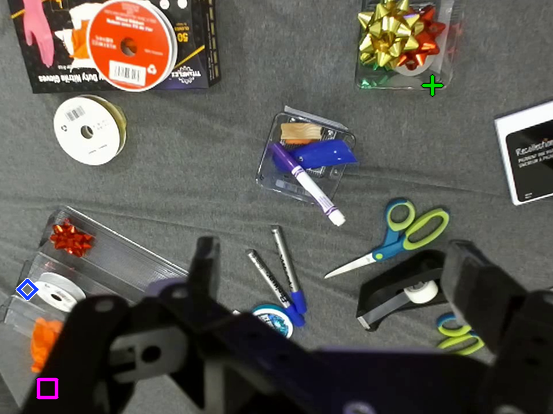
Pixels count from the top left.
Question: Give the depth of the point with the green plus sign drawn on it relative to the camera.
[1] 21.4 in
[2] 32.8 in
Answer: [1]

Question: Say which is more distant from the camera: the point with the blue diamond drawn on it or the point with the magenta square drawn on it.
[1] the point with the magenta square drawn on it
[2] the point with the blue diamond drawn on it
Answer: [2]

